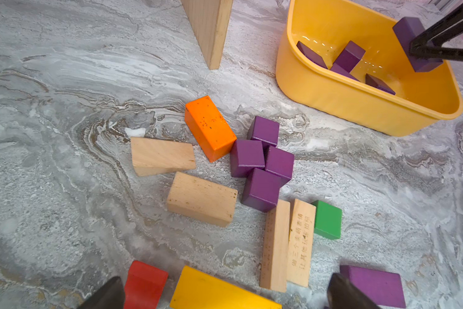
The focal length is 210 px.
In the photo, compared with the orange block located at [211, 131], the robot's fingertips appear lower.
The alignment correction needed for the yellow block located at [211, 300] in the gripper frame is 1.2 cm to the left and 7.9 cm down.
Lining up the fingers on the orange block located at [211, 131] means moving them 1.6 cm to the left and 2.0 cm up.
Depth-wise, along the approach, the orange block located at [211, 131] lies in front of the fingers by 14.6 cm.
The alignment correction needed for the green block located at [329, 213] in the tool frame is 11.0 cm to the right and 5.6 cm down.
